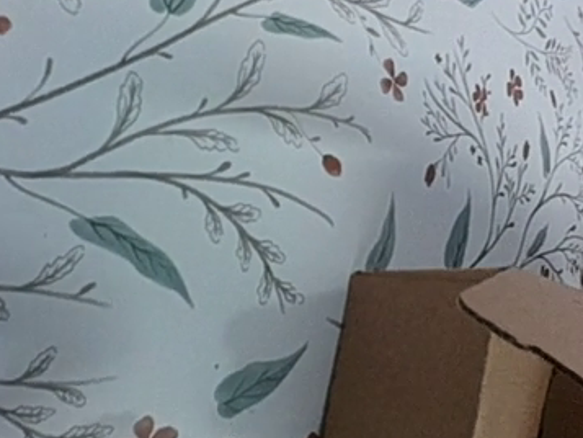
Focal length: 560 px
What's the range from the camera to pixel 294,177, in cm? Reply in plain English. Pixel 294,177 sits about 15.1cm away.
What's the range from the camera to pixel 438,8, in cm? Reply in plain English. Pixel 438,8 sits about 19.9cm away.
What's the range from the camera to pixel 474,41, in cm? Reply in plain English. Pixel 474,41 sits about 21.6cm away.
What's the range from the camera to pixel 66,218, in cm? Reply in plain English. Pixel 66,218 sits about 11.0cm away.
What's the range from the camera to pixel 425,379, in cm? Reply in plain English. Pixel 425,379 sits about 13.7cm away.
